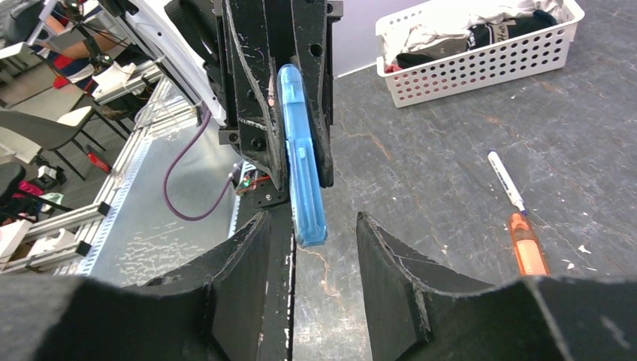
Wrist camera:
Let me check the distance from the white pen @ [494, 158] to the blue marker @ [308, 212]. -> 40.8cm
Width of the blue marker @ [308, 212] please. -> 1.1cm
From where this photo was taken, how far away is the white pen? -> 45.4cm
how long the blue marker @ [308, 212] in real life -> 8.5cm
